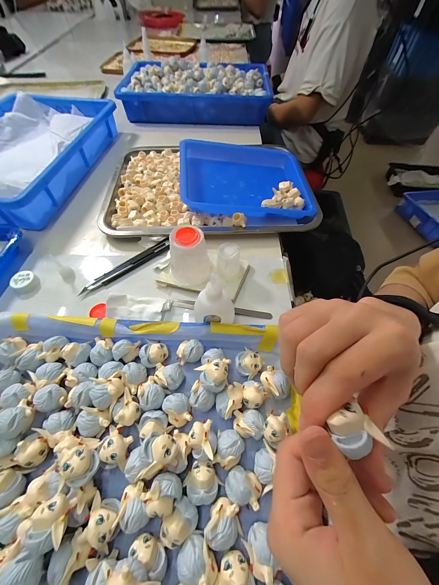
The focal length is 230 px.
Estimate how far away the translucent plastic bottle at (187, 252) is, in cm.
28.9
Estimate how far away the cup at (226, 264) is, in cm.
30.2
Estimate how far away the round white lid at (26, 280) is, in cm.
30.6
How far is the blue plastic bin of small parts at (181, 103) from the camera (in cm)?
59.5
